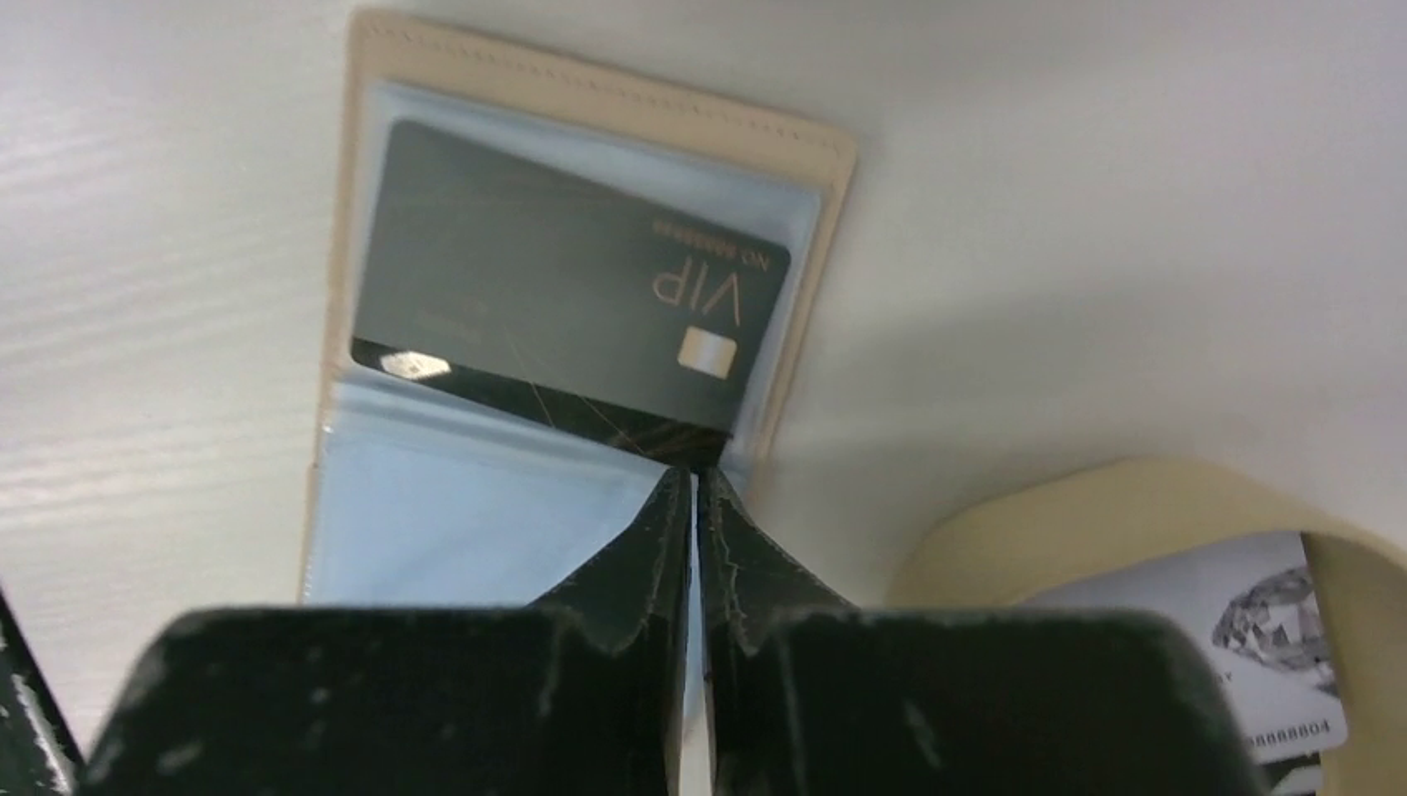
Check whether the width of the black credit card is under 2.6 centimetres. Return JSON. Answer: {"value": false}
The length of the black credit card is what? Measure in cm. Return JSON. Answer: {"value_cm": 8.6}
